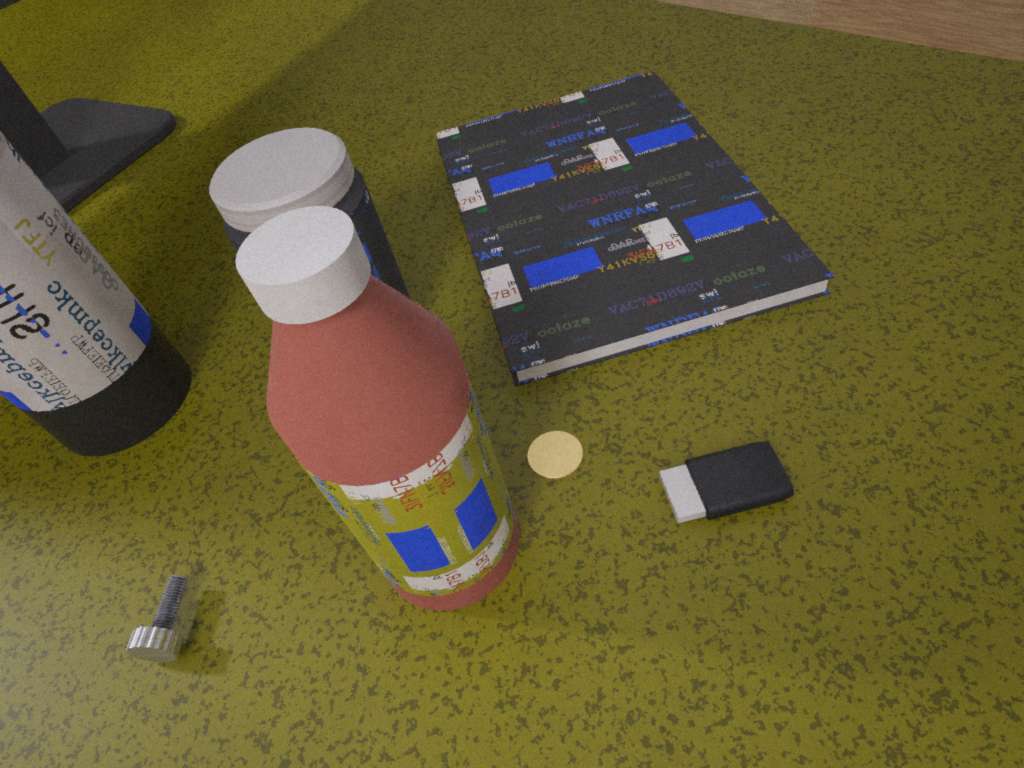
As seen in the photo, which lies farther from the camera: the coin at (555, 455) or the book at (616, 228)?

book

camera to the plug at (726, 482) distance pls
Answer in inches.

10.8

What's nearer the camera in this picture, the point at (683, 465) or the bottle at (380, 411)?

bottle at (380, 411)

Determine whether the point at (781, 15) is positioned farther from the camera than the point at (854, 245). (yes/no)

Yes.

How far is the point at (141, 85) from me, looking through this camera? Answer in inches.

26.3

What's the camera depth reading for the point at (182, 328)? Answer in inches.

16.2

